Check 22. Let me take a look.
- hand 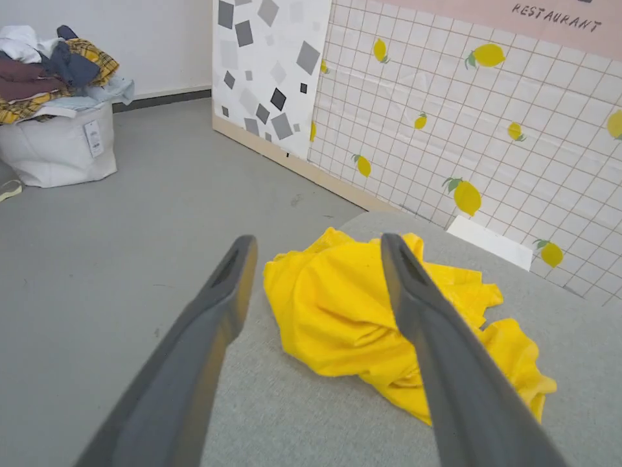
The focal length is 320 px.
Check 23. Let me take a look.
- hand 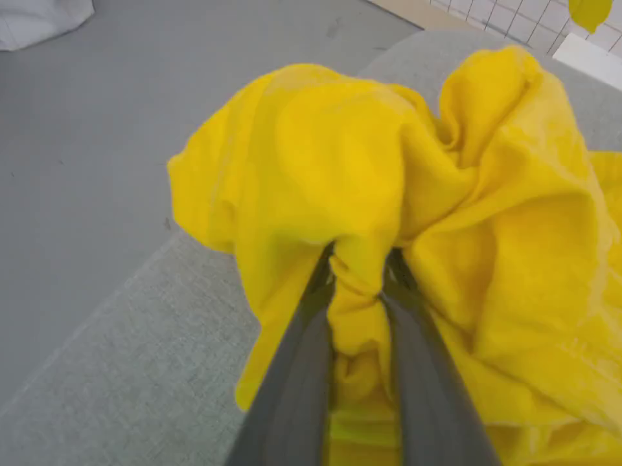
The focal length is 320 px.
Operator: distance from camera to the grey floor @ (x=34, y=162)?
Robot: 27.9 inches.
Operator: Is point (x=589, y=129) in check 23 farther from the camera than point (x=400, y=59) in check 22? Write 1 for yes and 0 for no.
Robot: 0
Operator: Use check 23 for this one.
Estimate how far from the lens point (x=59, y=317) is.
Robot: 22.2 inches.
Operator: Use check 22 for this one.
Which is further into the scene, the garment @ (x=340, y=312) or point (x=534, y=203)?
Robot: Point (x=534, y=203).
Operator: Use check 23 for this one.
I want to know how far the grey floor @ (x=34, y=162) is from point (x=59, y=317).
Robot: 14.3 inches.
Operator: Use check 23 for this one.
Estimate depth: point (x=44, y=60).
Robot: 33.5 inches.
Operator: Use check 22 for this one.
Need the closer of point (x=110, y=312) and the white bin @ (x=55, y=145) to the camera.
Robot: Point (x=110, y=312).
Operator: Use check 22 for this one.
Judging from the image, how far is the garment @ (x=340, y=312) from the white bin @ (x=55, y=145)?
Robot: 42.3 inches.
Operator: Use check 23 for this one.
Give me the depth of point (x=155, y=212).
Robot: 24.9 inches.
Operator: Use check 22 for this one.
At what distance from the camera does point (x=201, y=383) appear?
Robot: 2.6 inches.
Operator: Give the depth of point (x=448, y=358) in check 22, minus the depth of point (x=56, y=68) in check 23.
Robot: -30.2 inches.
